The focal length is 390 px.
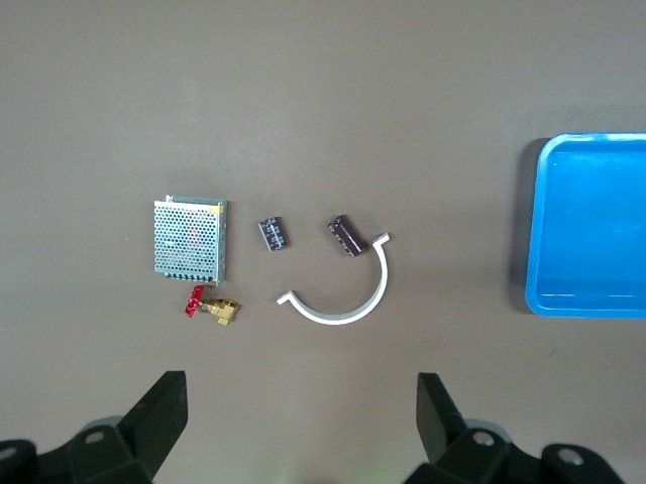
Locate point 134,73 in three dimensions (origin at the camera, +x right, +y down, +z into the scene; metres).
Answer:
(-0.285, -0.258, 0.578)

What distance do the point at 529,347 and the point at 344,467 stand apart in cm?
37.3

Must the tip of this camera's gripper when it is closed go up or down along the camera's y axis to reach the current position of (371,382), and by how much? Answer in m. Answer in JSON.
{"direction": "down", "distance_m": 0.164}

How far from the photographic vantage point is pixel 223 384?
664 mm

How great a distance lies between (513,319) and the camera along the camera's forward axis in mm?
612

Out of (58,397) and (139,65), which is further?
(58,397)

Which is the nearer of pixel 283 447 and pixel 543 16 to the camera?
pixel 543 16

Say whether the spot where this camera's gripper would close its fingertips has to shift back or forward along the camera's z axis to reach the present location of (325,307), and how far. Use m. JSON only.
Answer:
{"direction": "forward", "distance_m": 0.463}

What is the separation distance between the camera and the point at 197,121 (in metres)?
0.586

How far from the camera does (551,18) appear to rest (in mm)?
531

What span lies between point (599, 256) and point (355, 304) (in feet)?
1.227

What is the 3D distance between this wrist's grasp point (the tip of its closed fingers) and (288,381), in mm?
520

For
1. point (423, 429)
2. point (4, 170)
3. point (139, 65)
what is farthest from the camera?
point (4, 170)

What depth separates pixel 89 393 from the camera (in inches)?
26.88

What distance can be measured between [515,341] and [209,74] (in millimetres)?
624

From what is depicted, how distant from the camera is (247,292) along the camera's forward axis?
63.1cm

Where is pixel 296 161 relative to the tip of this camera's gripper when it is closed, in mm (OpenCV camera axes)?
(-35, -189, 424)

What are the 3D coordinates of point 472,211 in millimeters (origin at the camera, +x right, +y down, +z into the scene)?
(220, -53, 585)

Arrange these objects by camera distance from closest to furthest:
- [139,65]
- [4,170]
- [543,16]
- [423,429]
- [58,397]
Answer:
[423,429] → [543,16] → [139,65] → [4,170] → [58,397]

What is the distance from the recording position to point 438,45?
0.546 m

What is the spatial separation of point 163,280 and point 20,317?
0.266 m

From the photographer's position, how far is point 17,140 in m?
0.607

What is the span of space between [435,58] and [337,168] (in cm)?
20.6

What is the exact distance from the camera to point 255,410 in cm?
66.9

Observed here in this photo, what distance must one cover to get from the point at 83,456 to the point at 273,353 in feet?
1.855

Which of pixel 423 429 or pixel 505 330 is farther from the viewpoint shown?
pixel 505 330

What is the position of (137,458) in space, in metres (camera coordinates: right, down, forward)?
(-0.053, 0.060, 0.110)
